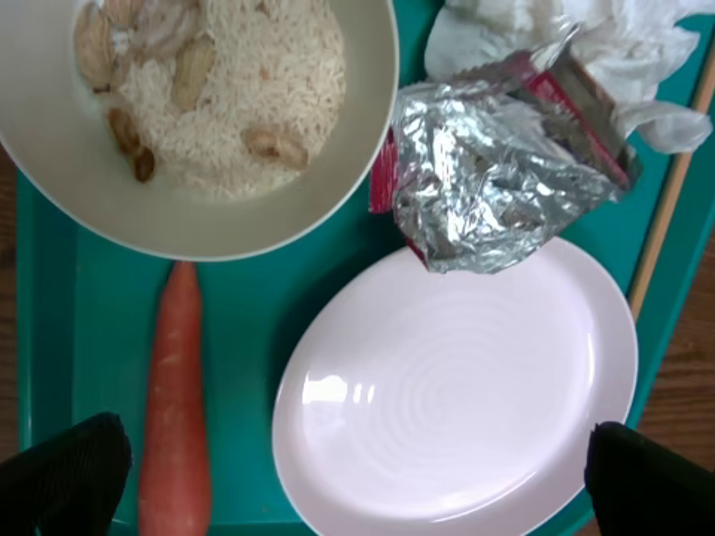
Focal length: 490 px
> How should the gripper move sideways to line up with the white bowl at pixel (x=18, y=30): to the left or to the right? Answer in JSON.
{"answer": "left"}
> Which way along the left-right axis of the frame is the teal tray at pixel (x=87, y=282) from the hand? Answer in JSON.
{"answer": "left"}
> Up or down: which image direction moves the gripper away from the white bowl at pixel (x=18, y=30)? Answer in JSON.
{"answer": "down"}
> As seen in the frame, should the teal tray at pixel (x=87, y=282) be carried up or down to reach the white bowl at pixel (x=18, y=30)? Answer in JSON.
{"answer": "up"}
